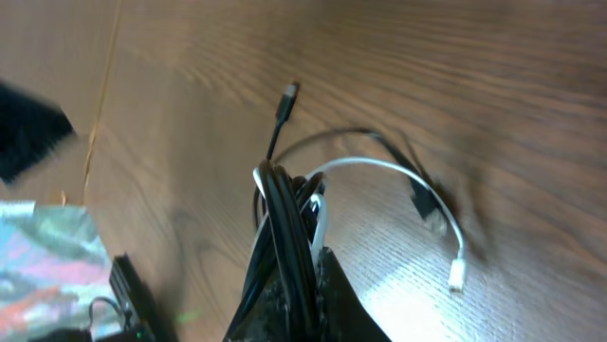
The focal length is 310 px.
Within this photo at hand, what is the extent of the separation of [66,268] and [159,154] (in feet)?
2.21

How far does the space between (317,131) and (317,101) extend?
0.03 meters

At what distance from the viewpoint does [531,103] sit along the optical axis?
0.19 metres

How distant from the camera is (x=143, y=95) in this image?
616mm

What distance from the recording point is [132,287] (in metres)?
0.56

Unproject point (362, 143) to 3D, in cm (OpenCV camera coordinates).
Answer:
(5.5, -2.3, 27.1)

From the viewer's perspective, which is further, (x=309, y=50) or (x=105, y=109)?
(x=105, y=109)

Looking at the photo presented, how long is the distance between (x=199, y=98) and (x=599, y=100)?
440 mm

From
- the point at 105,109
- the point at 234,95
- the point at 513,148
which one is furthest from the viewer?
the point at 105,109

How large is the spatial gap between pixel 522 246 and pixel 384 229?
0.306ft

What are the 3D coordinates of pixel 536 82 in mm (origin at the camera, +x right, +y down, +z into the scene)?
(147, -55, 190)

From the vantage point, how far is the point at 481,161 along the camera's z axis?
0.683 ft

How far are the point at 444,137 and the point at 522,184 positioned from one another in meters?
0.06

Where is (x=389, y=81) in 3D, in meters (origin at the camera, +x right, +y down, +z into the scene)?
(0.074, -0.074, 0.258)

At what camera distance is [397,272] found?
0.24 m

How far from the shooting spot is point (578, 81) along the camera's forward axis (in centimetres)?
17.7

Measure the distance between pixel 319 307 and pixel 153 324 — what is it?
0.54 m

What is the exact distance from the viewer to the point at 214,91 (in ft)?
1.44

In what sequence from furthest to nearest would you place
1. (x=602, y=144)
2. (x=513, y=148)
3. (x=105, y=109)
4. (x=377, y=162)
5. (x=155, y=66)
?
(x=105, y=109)
(x=155, y=66)
(x=377, y=162)
(x=513, y=148)
(x=602, y=144)

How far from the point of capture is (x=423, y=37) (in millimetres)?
240

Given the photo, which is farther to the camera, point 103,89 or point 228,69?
point 103,89

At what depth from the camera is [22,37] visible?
2.163 feet
